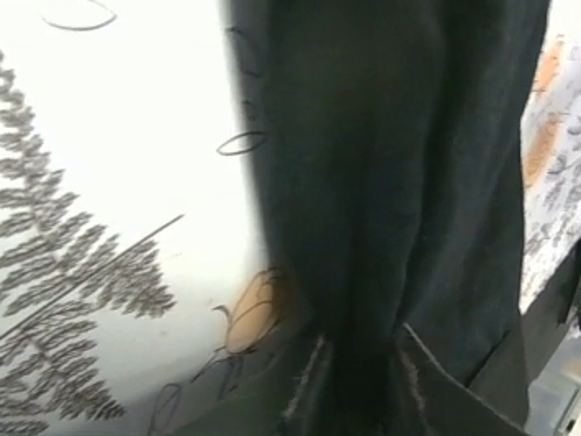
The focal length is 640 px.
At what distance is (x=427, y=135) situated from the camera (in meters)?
0.123

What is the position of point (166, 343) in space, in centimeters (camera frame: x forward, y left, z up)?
(10.9, 2.1, -2.1)

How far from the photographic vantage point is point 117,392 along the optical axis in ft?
0.343

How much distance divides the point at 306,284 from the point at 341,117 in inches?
1.34

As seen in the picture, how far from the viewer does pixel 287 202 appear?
116 mm

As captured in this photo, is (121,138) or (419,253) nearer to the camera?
(121,138)

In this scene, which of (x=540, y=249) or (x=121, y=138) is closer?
(x=121, y=138)

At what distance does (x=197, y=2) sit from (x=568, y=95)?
0.192 meters

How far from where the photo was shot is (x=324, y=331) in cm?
13.0

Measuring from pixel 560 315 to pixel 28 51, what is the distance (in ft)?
1.358

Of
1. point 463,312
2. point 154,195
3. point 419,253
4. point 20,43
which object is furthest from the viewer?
point 463,312

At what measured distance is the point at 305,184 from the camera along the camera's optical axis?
114 millimetres

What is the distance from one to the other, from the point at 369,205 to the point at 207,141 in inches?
1.45

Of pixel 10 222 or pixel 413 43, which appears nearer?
pixel 10 222

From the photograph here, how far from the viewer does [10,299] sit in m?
0.083

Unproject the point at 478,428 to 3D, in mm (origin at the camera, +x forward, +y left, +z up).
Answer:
(79, -24, -27)

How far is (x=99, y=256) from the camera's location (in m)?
0.091

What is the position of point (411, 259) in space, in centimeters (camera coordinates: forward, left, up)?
(13.2, -2.5, -0.9)

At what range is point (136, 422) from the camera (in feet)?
0.364

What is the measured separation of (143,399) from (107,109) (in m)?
0.051

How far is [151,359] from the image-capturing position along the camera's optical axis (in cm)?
10.8

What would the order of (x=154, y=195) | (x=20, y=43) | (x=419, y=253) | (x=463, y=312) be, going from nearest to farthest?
(x=20, y=43), (x=154, y=195), (x=419, y=253), (x=463, y=312)
